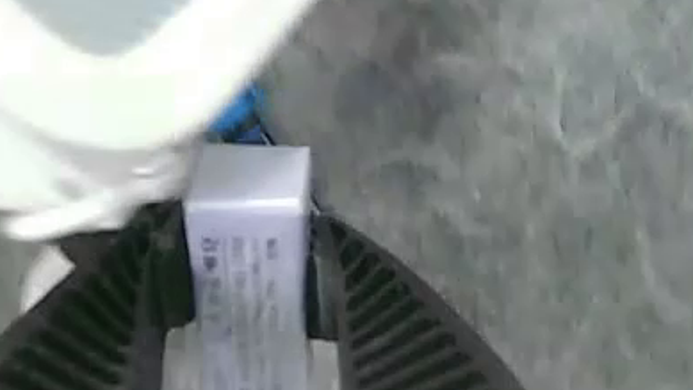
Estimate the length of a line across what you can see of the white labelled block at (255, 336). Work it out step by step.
Actual size: about 1.7 cm
Edges: (201, 336), (304, 336)
Apparent size = 304 - 201 = 103 px
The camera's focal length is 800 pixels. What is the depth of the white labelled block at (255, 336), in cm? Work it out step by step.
Depth = focal length * actual size / apparent size = 800 * 1.7 / 103 = 13.2 cm
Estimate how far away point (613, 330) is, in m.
0.23
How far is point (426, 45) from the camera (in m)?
0.22
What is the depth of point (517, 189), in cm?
22.3
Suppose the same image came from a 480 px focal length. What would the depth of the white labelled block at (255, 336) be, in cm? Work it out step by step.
Depth = focal length * actual size / apparent size = 480 * 1.7 / 103 = 7.9 cm
